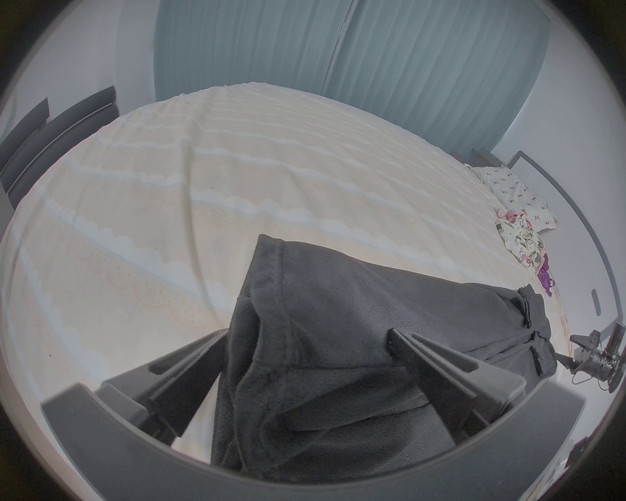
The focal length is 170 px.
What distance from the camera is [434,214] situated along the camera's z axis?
22.2 cm

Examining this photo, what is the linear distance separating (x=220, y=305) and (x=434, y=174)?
0.535 meters

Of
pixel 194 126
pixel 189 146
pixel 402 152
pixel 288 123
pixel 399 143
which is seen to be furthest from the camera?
pixel 399 143

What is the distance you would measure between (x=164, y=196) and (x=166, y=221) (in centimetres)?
3.2

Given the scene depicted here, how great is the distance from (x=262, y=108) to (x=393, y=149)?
351 millimetres

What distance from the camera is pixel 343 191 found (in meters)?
0.181

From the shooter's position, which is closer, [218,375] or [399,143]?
[218,375]

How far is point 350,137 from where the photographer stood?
323 millimetres

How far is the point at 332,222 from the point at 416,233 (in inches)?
4.19

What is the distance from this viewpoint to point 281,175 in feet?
0.548

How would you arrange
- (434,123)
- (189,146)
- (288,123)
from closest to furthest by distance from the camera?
(189,146)
(288,123)
(434,123)

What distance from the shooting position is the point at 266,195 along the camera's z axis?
5.65 inches

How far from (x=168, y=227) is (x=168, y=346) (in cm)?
8.0

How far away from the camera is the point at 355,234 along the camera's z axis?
0.146 meters

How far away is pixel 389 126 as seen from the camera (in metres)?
0.688

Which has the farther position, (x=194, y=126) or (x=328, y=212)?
(x=194, y=126)

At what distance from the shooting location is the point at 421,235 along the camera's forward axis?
0.581 ft

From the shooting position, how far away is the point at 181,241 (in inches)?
3.80

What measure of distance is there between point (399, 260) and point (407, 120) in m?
1.576

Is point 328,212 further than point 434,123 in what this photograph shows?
No

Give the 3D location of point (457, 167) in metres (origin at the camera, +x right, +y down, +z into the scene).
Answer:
(0.779, -0.446, 0.678)

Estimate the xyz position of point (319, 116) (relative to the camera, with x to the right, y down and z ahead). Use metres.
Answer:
(0.017, -0.360, 0.383)

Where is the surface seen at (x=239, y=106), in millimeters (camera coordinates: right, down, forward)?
(-179, -354, 317)
